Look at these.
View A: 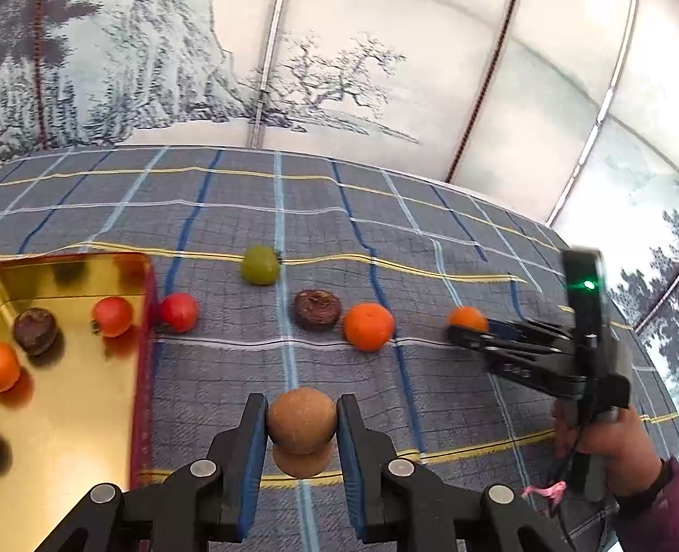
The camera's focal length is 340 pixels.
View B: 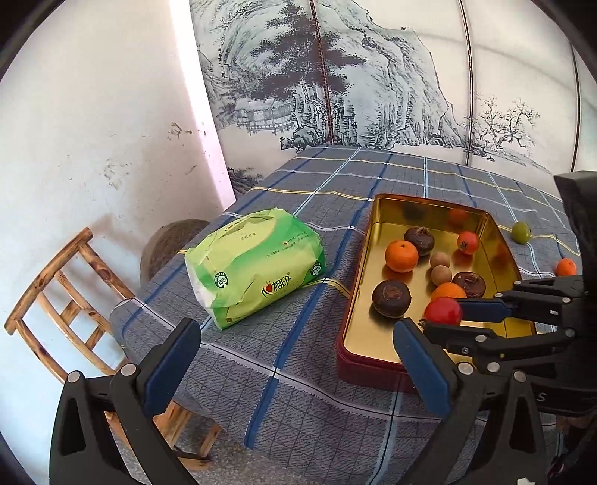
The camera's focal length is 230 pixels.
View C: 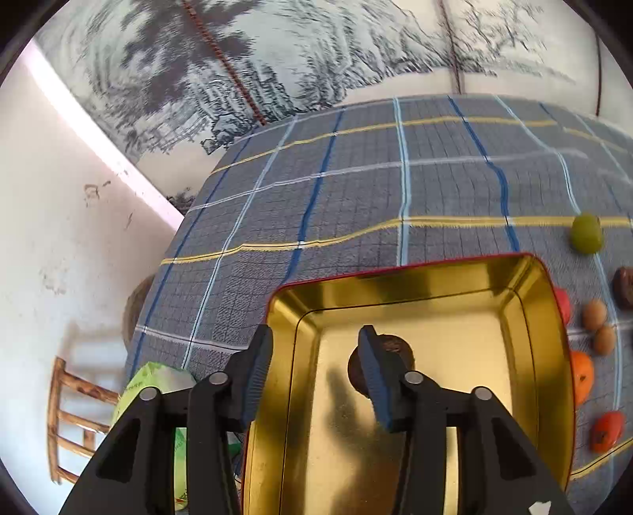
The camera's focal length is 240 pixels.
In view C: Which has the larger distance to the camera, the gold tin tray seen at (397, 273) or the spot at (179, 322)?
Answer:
spot at (179, 322)
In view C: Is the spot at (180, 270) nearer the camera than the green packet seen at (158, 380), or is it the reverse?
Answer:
green packet seen at (158, 380)
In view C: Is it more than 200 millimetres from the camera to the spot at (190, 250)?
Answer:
yes
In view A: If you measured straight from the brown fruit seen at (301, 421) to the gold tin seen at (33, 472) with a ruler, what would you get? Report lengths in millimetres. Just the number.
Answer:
202
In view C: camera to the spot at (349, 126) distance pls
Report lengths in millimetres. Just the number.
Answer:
343
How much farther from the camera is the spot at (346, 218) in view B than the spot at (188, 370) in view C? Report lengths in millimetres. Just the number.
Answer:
142
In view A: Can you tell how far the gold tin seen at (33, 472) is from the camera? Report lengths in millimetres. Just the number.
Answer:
118
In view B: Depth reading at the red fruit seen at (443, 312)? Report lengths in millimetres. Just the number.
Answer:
140
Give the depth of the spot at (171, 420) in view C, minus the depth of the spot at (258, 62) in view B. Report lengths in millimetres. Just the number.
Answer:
-541
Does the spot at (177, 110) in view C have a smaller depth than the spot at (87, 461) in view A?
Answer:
no
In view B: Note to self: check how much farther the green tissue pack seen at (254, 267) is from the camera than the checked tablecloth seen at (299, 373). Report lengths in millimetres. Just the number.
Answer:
46
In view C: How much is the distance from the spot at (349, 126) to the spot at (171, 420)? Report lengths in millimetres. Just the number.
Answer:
412
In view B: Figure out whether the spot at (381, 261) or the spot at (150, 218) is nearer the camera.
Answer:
spot at (381, 261)
